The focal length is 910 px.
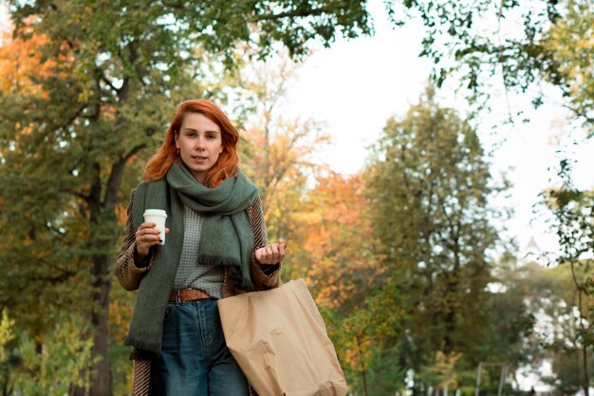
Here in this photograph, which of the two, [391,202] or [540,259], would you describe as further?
[391,202]

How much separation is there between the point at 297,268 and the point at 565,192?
60.0 ft

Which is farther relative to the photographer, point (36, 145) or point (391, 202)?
point (391, 202)

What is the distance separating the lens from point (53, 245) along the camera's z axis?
22109 millimetres

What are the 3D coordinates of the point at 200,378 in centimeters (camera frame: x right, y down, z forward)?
(-38, 72, 360)

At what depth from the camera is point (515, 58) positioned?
10.9m

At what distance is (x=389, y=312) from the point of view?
1427cm

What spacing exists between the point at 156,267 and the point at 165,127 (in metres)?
17.0

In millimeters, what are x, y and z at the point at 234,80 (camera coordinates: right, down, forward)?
(-1532, -2901, 22344)

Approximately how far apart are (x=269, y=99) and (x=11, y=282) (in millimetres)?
11617

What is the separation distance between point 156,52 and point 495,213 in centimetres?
1451

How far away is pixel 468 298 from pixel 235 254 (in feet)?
88.7

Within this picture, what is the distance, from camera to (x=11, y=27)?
24.6 m

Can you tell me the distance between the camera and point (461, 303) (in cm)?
2908

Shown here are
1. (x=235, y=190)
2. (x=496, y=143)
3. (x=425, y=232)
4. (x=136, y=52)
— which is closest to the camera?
(x=235, y=190)

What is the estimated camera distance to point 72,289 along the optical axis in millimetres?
21484

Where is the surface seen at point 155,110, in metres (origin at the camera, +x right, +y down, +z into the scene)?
(-3.16, -1.94, 20.19)

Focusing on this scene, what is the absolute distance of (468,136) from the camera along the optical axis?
36.5 ft

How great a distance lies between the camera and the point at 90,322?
21266mm

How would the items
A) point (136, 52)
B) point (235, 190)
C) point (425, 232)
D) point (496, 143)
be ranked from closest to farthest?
1. point (235, 190)
2. point (496, 143)
3. point (136, 52)
4. point (425, 232)

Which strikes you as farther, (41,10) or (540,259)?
(41,10)

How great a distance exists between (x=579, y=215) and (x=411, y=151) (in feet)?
66.1

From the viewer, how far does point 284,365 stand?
3602 mm
